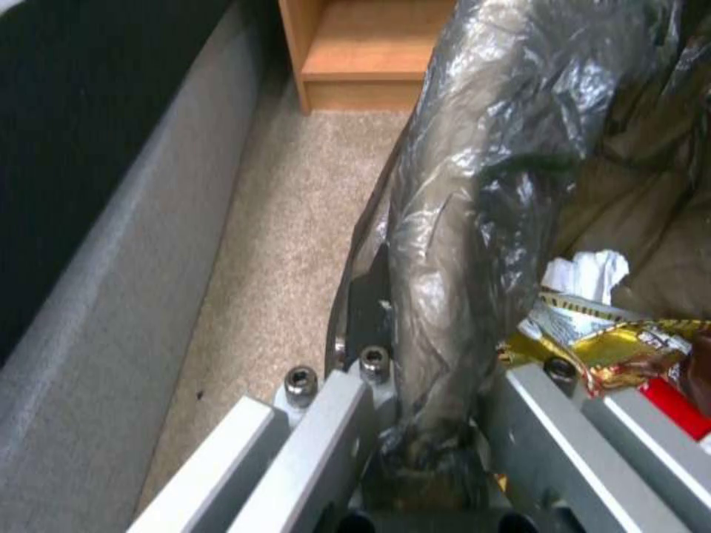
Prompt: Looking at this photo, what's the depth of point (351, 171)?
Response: Close to 0.619 m.

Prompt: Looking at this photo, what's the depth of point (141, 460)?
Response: Close to 0.417 m.

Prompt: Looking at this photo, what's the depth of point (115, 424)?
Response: Close to 0.373 m.

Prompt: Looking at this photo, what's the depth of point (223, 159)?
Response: Close to 0.569 m.

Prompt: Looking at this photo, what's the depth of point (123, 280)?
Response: Close to 0.369 m.

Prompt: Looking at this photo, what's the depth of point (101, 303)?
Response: Close to 0.344 m.

